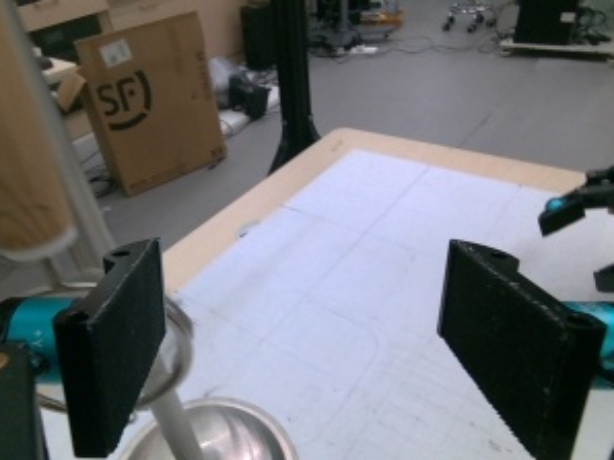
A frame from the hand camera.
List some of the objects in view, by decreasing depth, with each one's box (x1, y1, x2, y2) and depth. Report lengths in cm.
black computer tower: [241, 4, 276, 70], 288.3 cm
black computer tower: [29, 14, 103, 64], 225.3 cm
brown cardboard box: [76, 12, 227, 194], 180.1 cm
black metal post: [270, 0, 319, 173], 153.5 cm

